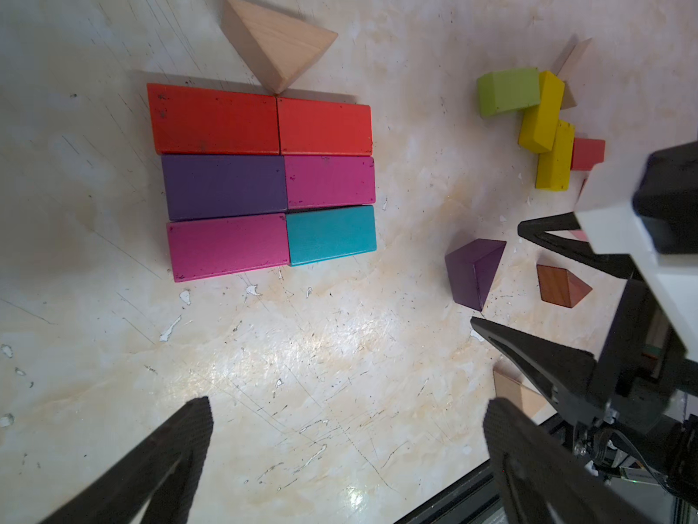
The distance between the lens and point 340,452 is 0.226 meters.
The camera is separated from point 41,325 by 0.136 meters.
From the viewpoint of this photo, point 648,187 is 0.110 meters away.
